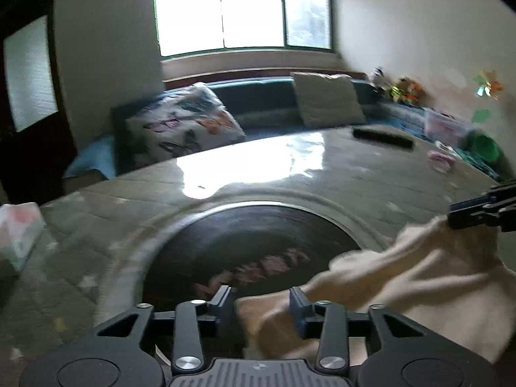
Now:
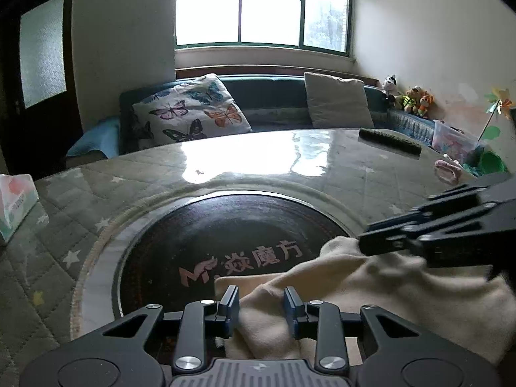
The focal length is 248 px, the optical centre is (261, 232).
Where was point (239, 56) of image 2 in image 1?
[225, 62]
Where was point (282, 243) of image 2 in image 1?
[289, 250]
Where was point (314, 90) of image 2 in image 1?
[303, 89]
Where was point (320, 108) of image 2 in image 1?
[311, 107]
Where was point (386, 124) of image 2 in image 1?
[377, 116]
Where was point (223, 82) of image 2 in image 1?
[212, 90]
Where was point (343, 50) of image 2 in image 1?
[327, 46]
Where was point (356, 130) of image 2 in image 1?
[349, 129]
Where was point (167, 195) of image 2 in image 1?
[173, 213]
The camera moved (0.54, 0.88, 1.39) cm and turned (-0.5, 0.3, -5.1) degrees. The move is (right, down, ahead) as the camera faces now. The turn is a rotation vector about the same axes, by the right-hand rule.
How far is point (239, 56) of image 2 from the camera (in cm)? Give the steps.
Same point in image 1: (225, 62)
Lens distortion: too large to triangulate
Estimated depth ≈ 199.0 cm
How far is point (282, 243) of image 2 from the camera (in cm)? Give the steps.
Same point in image 1: (289, 250)
Lens distortion: small
Corrected for the turn = (289, 250) rotated by (0.5, -0.3, 5.1) degrees = (286, 250)
Shift in y = 250 - 243 = 7 px, too small to triangulate
Estimated depth ≈ 24.0 cm
